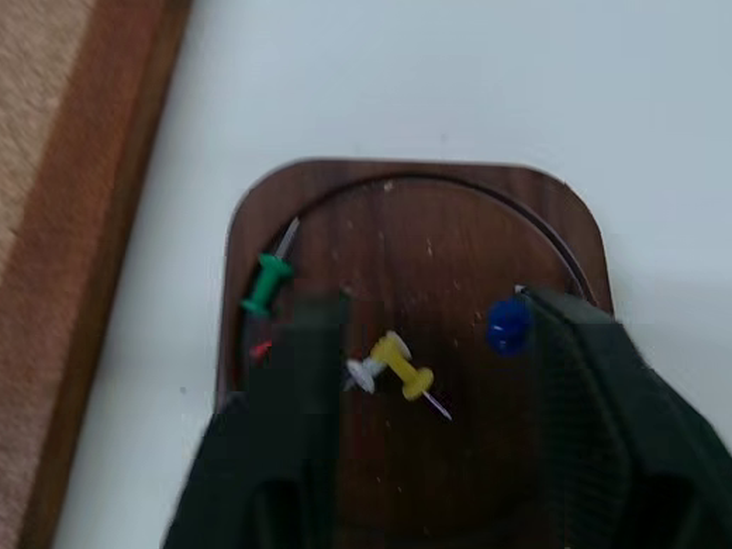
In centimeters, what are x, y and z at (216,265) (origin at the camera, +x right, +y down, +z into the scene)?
(-3.7, -0.2, 13.7)

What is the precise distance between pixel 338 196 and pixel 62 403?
7.6cm

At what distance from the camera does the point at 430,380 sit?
12.6cm

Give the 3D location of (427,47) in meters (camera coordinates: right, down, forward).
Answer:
(0.019, -0.069, 0.164)

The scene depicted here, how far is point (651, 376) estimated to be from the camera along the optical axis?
6.8 cm

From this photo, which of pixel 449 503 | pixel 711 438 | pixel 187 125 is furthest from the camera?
pixel 187 125

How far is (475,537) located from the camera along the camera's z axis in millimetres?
119

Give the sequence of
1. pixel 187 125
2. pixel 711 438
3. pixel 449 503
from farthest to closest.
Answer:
pixel 187 125
pixel 449 503
pixel 711 438

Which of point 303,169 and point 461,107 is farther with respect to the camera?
point 461,107

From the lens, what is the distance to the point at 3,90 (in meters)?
0.135

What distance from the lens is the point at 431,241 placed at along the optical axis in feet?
0.452

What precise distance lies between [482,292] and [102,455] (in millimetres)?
94

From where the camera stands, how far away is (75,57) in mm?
139

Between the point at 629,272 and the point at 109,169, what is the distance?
0.443 ft

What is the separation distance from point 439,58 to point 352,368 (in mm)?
98

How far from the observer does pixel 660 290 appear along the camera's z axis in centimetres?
14.7

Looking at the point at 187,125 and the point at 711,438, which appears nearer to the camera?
the point at 711,438

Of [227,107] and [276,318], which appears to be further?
[227,107]

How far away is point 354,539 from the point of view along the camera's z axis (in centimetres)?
11.6

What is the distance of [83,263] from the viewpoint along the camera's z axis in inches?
4.80

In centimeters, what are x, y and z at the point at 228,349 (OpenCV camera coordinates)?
(-3.0, 1.7, 12.4)

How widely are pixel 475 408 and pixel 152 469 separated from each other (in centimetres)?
7.2

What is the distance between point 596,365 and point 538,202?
0.262 feet
